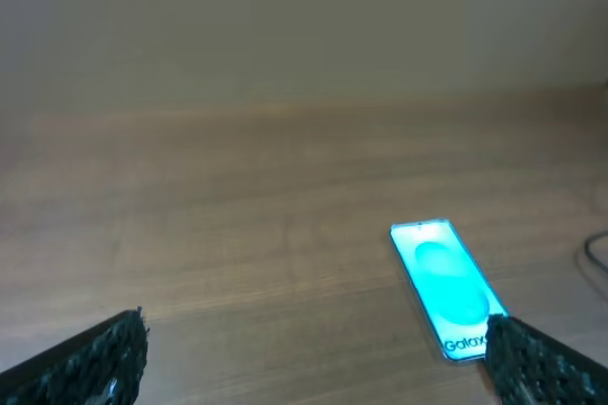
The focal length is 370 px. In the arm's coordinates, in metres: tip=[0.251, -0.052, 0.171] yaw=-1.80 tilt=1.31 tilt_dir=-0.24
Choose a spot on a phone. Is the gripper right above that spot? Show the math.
Phone: at (456, 296)
Spot straight below the gripper: below the picture
Error right in the picture ~ 0.126 m
Error up in the picture ~ 0.142 m
Picture right, in the arm's axes = (cos(yaw), sin(yaw)) = (cos(-1.80), sin(-1.80)) = (-0.227, -0.974)
Picture up, in the arm's axes = (-sin(yaw), cos(yaw)) = (0.974, -0.227)
Move = error right * picture right + error up * picture up = 0.126 * (-0.227, -0.974) + 0.142 * (0.974, -0.227) = (0.110, -0.155) m
New position = tip + move = (0.251, -0.052) + (0.110, -0.155) = (0.361, -0.207) m
Length of the move = sqrt(0.110**2 + (-0.155)**2) = 0.190 m
Lined up (within 0.02 m)? 0.190 >= 0.02, so no
